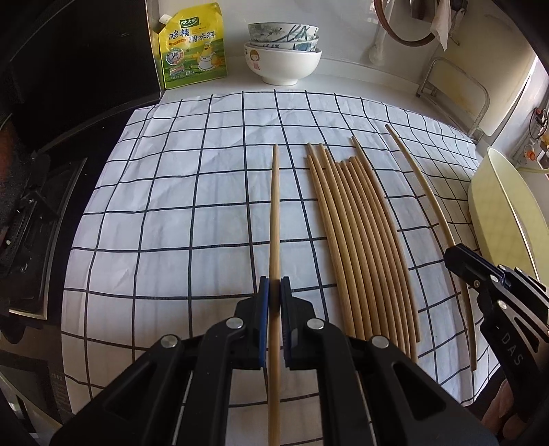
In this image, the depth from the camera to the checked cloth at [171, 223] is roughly 160 mm.
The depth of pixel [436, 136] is 281 mm.
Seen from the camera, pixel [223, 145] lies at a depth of 211 mm.
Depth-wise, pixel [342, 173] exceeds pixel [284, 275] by 53 mm.
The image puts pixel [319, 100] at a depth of 264 mm.
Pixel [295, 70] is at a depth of 268 mm.
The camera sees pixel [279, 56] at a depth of 236 mm.
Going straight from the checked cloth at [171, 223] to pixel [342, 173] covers 168 mm.
